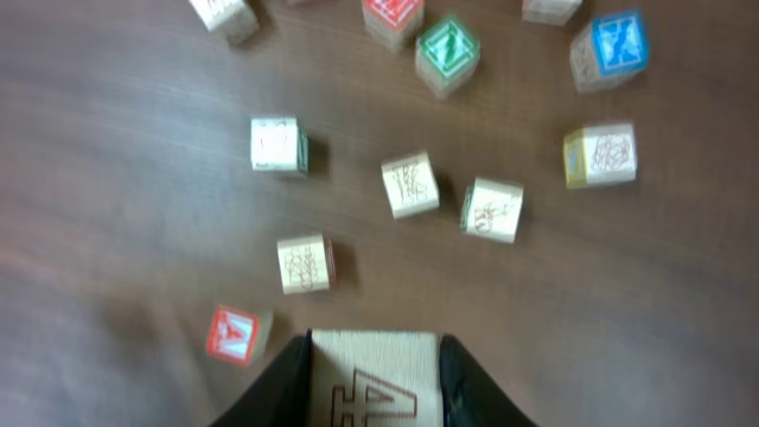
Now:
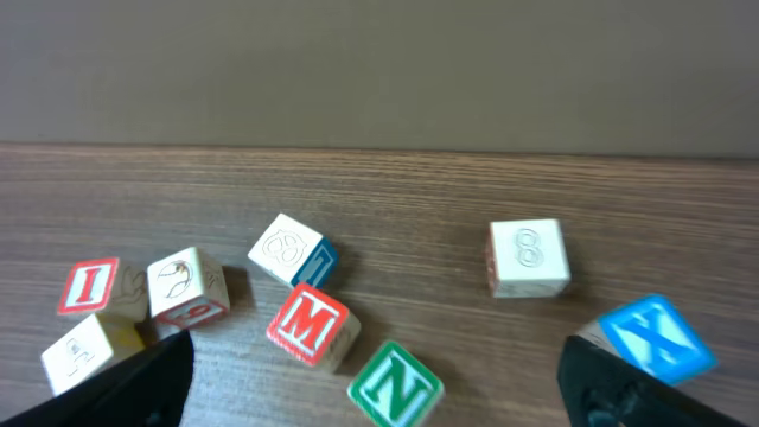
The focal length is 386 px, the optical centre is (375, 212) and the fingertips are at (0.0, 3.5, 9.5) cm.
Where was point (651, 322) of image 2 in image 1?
[624, 28]
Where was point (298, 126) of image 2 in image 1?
out of view
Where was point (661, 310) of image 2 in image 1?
[634, 21]
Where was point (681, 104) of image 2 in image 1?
out of view
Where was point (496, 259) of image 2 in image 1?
out of view
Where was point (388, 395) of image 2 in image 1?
[444, 45]
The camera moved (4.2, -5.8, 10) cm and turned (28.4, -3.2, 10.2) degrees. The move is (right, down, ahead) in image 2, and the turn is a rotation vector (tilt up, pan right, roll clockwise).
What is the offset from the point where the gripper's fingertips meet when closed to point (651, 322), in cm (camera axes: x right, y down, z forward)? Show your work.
Match in image 1: (624, 28)
Lens distortion: small
With the camera's turn undone = (624, 28) rotated by (-28.4, 3.2, -10.2) degrees = (605, 190)
Parallax in y = 190 - 322 = -132 px
Pixels from centre = 190 - 212 = -22 px
Depth = (focal length · move down - pixels from centre · move ahead) / parallax = (386 · (-5.8) - (-22) · 10) / (-132) = (-2238.8 - (-220)) / (-132) = -2018.8 / (-132) = 15.3 cm
Right of the camera ≈ 11.1 cm
Down from the camera ≈ 4.4 cm
Offset = (right, down, depth) - fingertips = (11.1, 4.4, 15.3) - (0.0, 3.5, 9.5) = (11.1, 0.9, 5.8) cm
Between the fingers? no
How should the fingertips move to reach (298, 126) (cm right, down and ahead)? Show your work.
Match in image 1: out of view, so can't triangulate
Depth by eye ≈ 25.2 cm
Right of the camera = (x - centre x) · depth / focal length = (298 - 375) · 25.2 / 386 = -5.0 cm
Down from the camera = (y - centre y) · depth / focal length = (126 - 212) · 25.2 / 386 = -5.6 cm
Offset = (right, down, depth) - fingertips = (-5.0, -5.6, 25.2) - (0.0, 3.5, 9.5) = (-5.0, -9.1, 15.7) cm
Between the fingers? no
